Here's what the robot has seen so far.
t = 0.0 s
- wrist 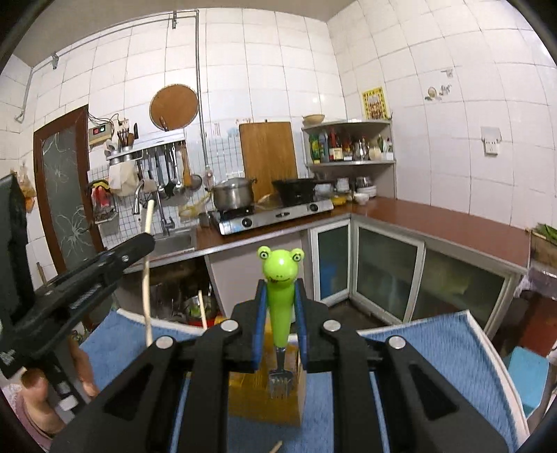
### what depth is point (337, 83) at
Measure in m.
1.71 m.

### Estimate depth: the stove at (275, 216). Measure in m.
1.19 m.

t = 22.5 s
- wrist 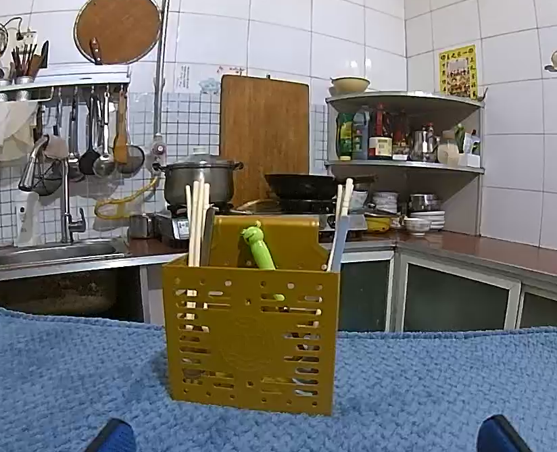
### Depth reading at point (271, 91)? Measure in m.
1.84 m.

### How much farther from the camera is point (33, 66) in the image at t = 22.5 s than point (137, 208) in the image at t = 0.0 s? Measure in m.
0.31 m.

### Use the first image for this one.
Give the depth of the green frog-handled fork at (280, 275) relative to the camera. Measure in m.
0.11 m.

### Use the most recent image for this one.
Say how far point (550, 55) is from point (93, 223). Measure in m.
1.99 m.

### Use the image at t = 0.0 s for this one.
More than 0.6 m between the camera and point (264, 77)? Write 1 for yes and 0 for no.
1

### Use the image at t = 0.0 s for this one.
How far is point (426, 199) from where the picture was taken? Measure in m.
1.29 m.

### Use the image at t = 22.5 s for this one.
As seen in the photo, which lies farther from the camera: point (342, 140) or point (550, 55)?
Point (342, 140).

